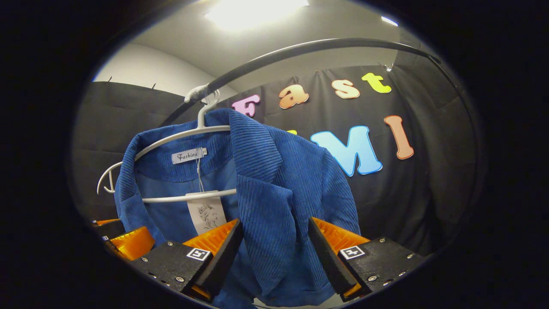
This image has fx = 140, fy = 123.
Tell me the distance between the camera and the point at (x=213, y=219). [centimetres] 16.0 cm, roughly.
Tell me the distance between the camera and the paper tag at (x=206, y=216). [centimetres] 15.7 cm, roughly.
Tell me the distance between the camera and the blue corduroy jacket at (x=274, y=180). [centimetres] 15.7 cm, roughly.
